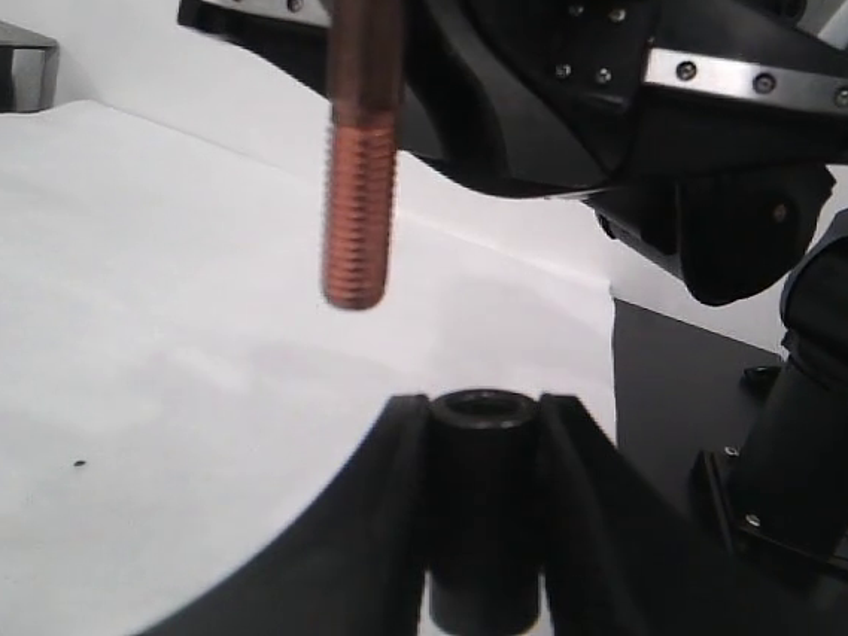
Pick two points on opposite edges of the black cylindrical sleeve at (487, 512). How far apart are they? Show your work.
Physical span ≈ 1.5 cm
Edges: (429, 512), (537, 512)
Span in pixels = 537 - 429 = 108 px
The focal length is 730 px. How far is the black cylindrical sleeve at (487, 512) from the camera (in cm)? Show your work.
Distance from the camera = focal length * physical span / span in pixels = 730 * 1.5 / 108 = 10.1 cm
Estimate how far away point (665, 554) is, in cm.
7.2
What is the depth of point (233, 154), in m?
0.779
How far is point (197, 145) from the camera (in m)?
0.769
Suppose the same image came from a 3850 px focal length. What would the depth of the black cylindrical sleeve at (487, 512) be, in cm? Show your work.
Distance from the camera = focal length * physical span / span in pixels = 3850 * 1.5 / 108 = 53.5 cm
